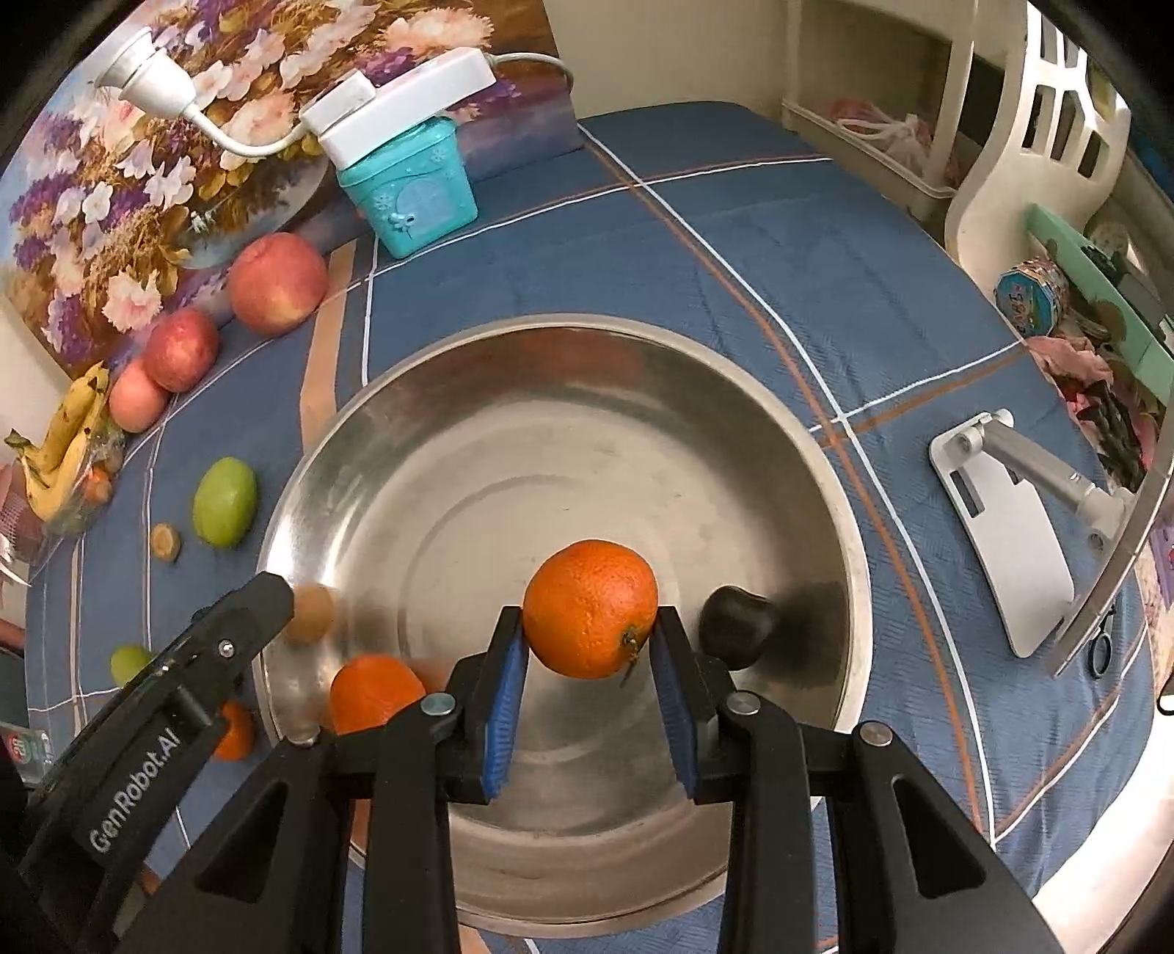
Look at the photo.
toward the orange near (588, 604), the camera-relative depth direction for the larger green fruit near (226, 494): closer
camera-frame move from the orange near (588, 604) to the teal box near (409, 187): 4.3 inches to the left, 8.7 inches up and 4.4 inches forward
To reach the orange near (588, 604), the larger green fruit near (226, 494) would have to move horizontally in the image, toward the right.
